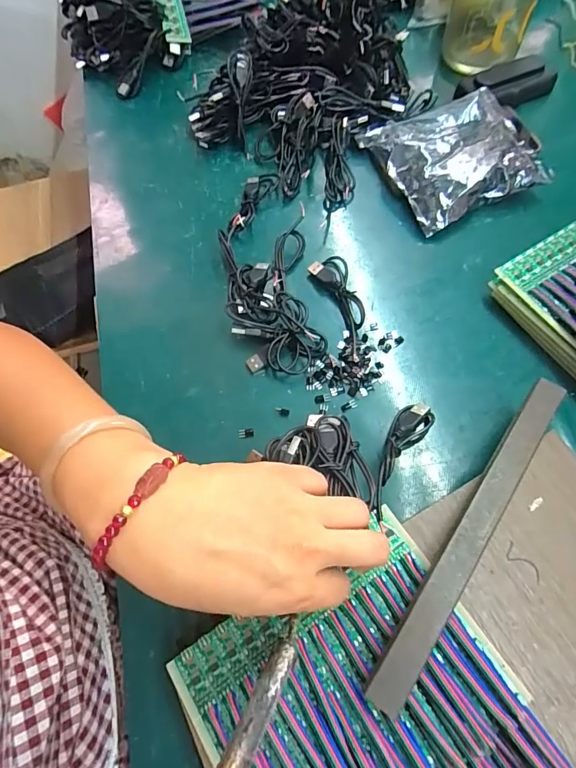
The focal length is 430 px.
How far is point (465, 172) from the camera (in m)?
0.421
